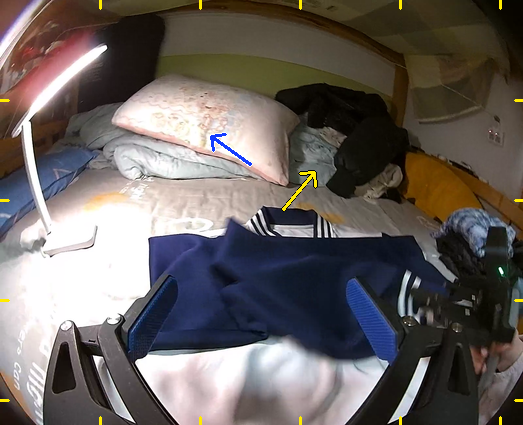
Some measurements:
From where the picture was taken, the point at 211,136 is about 58 cm away.
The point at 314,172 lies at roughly 71 cm from the camera.
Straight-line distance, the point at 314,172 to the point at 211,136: 39 cm.
